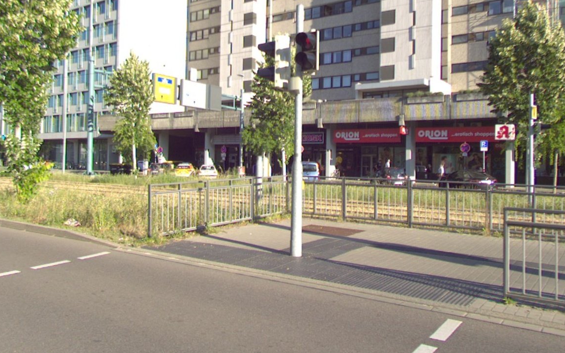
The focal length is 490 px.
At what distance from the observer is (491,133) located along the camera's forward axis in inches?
1422

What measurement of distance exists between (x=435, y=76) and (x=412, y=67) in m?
2.36

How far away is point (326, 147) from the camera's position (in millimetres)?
50007

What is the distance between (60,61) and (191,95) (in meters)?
23.1

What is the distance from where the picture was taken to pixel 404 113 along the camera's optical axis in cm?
3809

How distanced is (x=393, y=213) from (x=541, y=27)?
8244 millimetres

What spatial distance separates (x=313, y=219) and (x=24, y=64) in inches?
314

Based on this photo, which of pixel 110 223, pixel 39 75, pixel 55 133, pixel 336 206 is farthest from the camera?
pixel 55 133

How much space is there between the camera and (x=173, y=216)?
832 centimetres

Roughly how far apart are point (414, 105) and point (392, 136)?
3487 mm

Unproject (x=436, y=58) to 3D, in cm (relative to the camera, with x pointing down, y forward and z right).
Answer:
(-1131, 4842, 1498)

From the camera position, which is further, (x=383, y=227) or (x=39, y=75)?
(x=39, y=75)

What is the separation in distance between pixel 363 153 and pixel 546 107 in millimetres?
32515

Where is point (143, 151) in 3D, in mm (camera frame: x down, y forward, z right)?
(-2559, 51537, -14857)

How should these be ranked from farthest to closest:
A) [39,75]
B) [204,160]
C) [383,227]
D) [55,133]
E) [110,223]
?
1. [55,133]
2. [204,160]
3. [39,75]
4. [383,227]
5. [110,223]

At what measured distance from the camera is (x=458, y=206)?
1655 cm

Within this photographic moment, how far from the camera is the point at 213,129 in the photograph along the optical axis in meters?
52.2

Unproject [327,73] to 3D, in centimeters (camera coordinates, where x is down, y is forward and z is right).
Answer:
(-1150, 5627, 521)

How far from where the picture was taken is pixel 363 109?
39869mm

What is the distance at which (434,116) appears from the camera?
36.8 metres

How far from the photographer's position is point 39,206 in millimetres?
11304

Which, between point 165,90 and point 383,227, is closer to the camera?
point 383,227
